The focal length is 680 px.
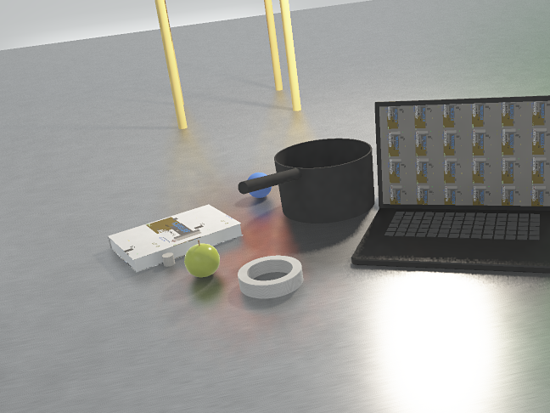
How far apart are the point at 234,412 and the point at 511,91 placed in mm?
1659

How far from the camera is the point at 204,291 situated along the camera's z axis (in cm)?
112.8

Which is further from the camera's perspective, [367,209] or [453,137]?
[367,209]

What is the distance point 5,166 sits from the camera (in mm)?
2043

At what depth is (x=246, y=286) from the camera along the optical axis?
1.085 meters

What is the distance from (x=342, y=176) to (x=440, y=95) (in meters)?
1.041

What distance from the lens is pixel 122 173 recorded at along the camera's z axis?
5.984 ft

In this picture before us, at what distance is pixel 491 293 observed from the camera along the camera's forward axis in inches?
39.15

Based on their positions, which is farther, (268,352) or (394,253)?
(394,253)

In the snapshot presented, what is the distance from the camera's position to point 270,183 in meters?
1.220

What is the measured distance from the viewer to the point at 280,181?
1246 millimetres

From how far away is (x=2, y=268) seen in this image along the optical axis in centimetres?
132.9

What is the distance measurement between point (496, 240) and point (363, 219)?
0.278 m

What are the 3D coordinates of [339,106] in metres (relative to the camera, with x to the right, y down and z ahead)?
(0.212, -0.329, 2.232)

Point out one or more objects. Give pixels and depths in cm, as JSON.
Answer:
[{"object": "laptop", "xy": [468, 185], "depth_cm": 125.7}, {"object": "book", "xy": [173, 236], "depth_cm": 129.8}, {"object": "pot", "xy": [322, 184], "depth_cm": 129.8}]

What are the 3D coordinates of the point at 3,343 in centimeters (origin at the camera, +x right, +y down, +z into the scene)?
(-41.2, 20.9, 105.6)

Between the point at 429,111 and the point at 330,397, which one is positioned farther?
the point at 429,111

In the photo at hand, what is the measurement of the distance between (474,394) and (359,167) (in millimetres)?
604
